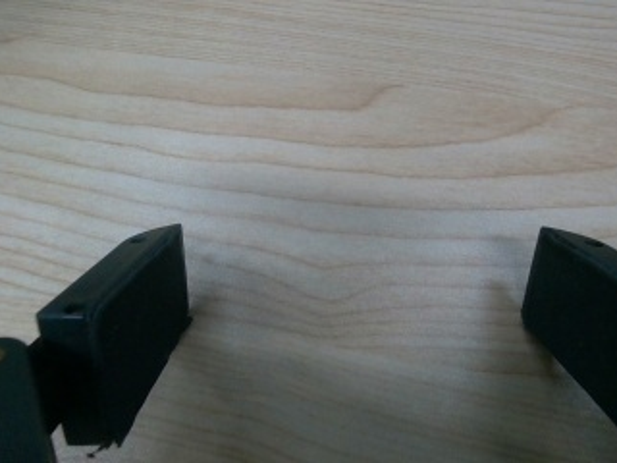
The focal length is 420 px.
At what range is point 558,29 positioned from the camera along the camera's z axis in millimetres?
147

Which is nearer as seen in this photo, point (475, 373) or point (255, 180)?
point (475, 373)

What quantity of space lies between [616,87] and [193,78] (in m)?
0.138

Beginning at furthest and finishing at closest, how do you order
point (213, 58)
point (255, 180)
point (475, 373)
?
point (213, 58)
point (255, 180)
point (475, 373)

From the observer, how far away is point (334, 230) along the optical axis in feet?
0.367

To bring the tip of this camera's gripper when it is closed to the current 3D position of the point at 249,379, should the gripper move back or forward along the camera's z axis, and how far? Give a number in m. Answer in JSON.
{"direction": "back", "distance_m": 0.018}

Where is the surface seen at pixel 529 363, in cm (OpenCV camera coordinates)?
(5.1, 3.0, 9.5)

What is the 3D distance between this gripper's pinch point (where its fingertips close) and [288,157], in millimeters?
34

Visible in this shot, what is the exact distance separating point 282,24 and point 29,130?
0.091 meters

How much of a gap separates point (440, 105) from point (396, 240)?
51 mm

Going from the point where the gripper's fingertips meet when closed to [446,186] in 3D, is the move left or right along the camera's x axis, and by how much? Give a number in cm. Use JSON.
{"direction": "right", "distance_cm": 2.9}

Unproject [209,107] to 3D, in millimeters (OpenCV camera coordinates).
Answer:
(-31, -39, 133)

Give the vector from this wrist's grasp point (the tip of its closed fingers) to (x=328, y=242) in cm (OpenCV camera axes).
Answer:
(-0.5, -0.4, -0.2)

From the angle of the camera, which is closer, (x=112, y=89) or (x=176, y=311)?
(x=176, y=311)

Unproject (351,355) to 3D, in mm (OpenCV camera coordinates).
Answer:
(10, 29, 97)

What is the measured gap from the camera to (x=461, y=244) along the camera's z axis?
10.9 cm

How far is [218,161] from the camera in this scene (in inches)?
4.84

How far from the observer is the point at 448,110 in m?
0.130

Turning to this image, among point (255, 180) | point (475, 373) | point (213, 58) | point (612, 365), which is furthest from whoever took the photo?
point (213, 58)

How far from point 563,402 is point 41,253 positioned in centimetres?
13.2

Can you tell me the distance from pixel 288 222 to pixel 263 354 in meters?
0.035

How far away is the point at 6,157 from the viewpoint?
12.5 centimetres

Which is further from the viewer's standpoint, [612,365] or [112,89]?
[112,89]

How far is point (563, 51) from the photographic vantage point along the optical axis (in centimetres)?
14.2

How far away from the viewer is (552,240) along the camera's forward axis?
0.080m

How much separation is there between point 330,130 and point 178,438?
9.1 centimetres

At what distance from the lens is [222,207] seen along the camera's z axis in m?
0.116
